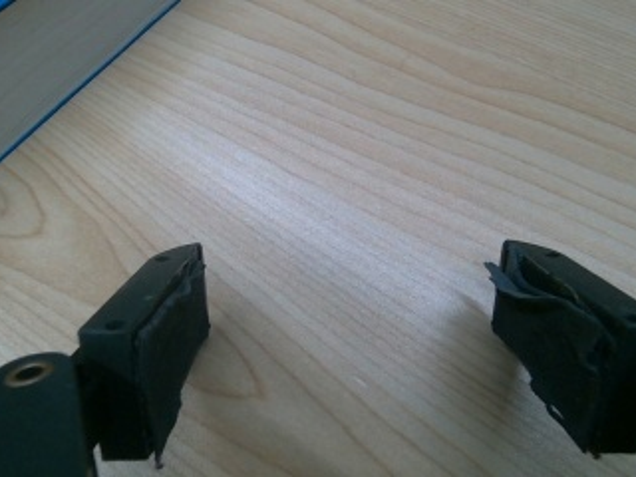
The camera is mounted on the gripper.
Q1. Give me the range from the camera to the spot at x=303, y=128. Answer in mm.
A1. 137 millimeters.

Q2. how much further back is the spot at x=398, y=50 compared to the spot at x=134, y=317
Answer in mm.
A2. 93 millimeters.

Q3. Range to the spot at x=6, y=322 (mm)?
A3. 104 millimeters.

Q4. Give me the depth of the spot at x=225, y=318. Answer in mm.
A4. 105 millimeters.

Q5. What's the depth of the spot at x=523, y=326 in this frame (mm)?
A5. 81 millimeters.

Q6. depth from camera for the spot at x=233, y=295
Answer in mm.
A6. 108 millimeters.

